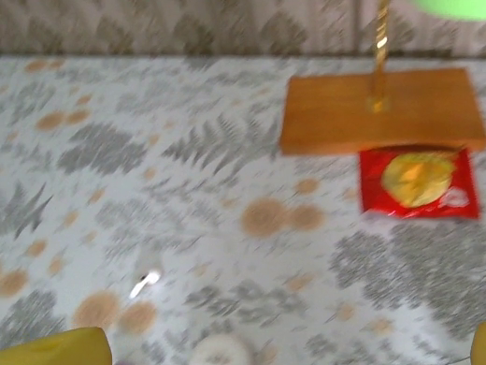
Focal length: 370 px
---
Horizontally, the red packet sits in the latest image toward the right.
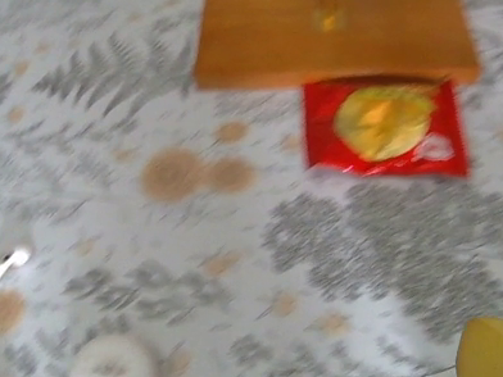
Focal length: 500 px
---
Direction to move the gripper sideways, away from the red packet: left.
